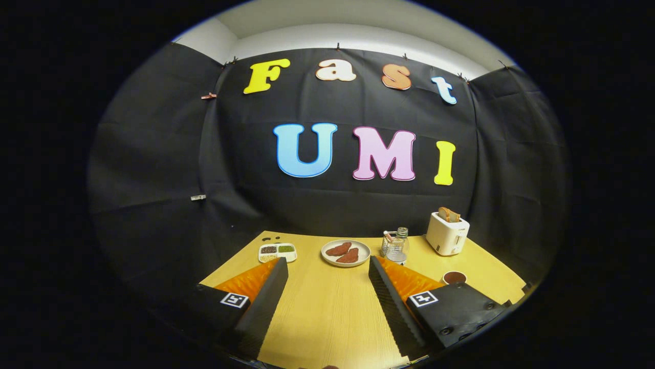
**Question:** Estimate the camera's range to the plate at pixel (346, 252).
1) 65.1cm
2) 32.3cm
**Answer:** 1

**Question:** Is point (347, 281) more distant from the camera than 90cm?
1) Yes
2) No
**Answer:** 2

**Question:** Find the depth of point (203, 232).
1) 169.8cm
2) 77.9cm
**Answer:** 2

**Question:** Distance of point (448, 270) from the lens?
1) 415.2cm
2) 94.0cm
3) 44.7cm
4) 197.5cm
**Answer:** 3

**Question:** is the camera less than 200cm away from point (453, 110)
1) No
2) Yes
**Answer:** 2

